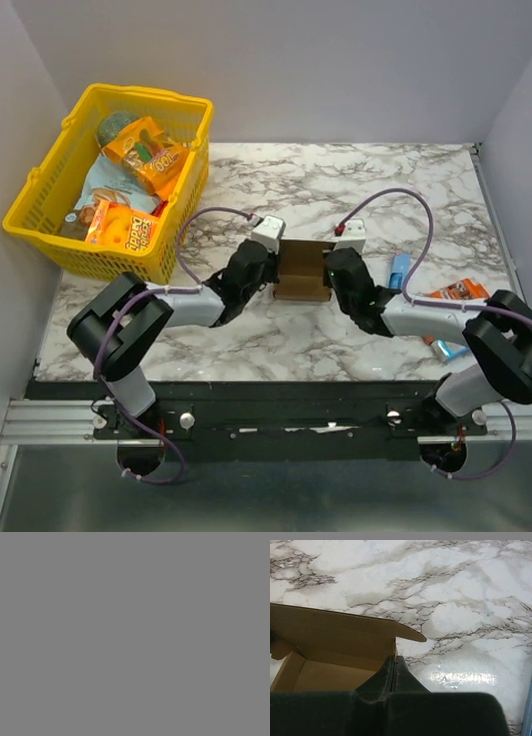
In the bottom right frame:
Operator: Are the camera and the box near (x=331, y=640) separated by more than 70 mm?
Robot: yes
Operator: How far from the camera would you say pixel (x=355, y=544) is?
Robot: 280 mm
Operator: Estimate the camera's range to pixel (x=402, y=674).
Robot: 105 mm
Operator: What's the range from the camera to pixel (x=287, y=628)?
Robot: 155 mm
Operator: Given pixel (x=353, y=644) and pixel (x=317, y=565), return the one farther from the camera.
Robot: pixel (x=317, y=565)
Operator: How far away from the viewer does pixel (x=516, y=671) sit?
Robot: 218 mm
